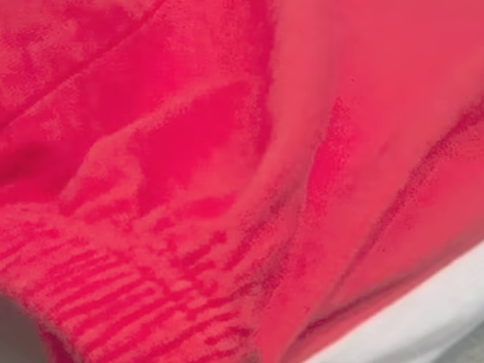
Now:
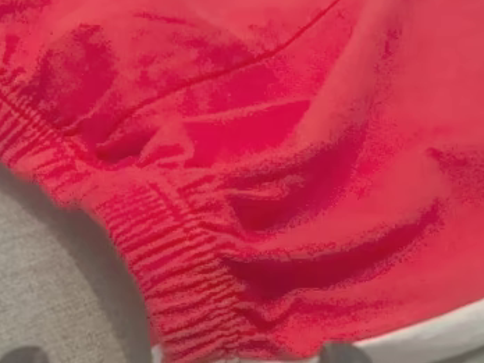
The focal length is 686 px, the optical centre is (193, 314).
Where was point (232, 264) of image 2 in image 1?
moved
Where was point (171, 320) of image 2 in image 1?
moved
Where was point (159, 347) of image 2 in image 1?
moved
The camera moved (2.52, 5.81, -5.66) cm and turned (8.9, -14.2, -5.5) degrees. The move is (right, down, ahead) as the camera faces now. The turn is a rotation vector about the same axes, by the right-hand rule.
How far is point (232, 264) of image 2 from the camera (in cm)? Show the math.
Same point in image 1: it moved, so can't triangulate
Depth ≈ 14.4 cm
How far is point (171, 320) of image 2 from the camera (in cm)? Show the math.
Same point in image 1: it moved, so can't triangulate
Depth ≈ 14.0 cm
